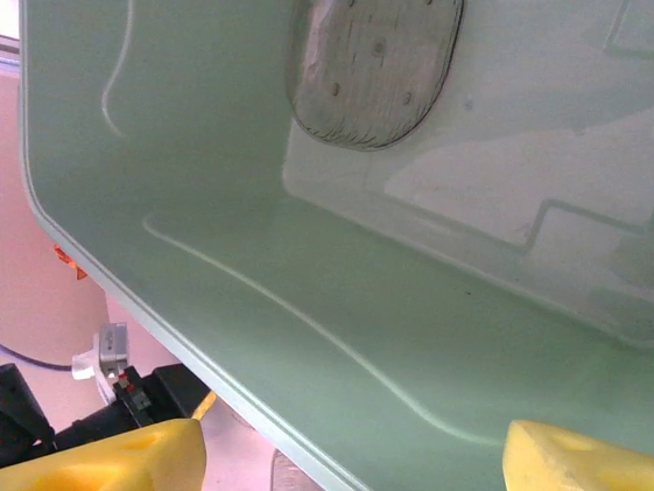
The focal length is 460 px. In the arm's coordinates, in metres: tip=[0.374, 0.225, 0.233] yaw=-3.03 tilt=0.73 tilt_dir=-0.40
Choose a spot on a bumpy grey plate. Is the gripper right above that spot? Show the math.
Bumpy grey plate: at (370, 60)
Where the gripper would land: (587, 299)
Error right in the image ≈ -0.148 m
Error up in the image ≈ 0.158 m
Image right, in the arm's axes = (cos(yaw), sin(yaw)) = (cos(-3.03), sin(-3.03)) = (-0.994, -0.111)
Image up, in the arm's axes = (-sin(yaw), cos(yaw)) = (0.111, -0.994)
Move = error right × image right + error up × image up = -0.148 × (-0.994, -0.111) + 0.158 × (0.111, -0.994) = (0.165, -0.141) m
Target = tip + move = (0.374, 0.225) + (0.165, -0.141) = (0.539, 0.084) m
Length of the move = √(0.165² + (-0.141)²) = 0.217 m
Lined up (within 0.02 m)? 0.217 ≥ 0.02, so no
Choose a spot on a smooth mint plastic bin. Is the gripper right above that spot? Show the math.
Smooth mint plastic bin: at (445, 285)
Where the gripper would land: (587, 299)
Error right in the image ≈ -0.072 m
Error up in the image ≈ 0.005 m
Image right, in the arm's axes = (cos(yaw), sin(yaw)) = (cos(-3.03), sin(-3.03)) = (-0.994, -0.111)
Image up, in the arm's axes = (-sin(yaw), cos(yaw)) = (0.111, -0.994)
Move = error right × image right + error up × image up = -0.072 × (-0.994, -0.111) + 0.005 × (0.111, -0.994) = (0.072, 0.003) m
Target = tip + move = (0.374, 0.225) + (0.072, 0.003) = (0.446, 0.228) m
Length of the move = √(0.072² + 0.003²) = 0.072 m
Lined up (within 0.02 m)? 0.072 ≥ 0.02, so no
